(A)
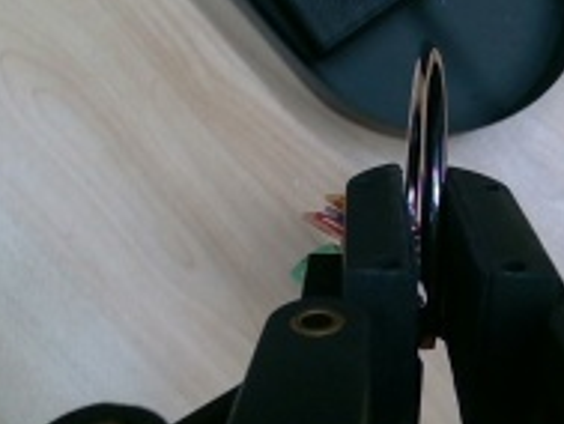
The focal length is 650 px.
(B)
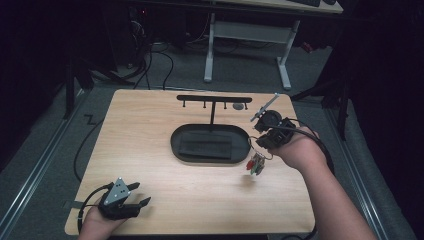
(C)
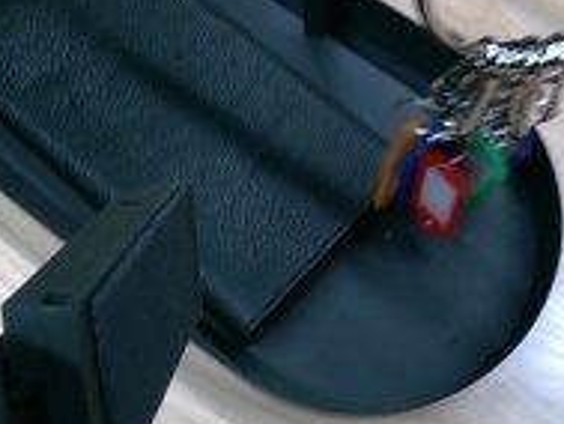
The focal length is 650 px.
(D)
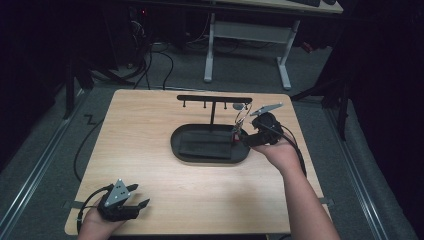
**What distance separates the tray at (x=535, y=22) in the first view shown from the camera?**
0.310 m

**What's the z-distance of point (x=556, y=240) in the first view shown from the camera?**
0.313 m

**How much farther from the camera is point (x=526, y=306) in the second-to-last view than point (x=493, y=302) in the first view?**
0.176 m

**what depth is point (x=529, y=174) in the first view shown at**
0.312 m

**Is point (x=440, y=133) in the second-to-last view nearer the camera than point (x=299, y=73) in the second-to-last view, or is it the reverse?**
Point (x=440, y=133) in the second-to-last view

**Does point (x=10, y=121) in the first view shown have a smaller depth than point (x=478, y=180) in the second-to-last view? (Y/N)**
N

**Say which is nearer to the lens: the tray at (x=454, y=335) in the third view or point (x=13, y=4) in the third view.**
The tray at (x=454, y=335) in the third view

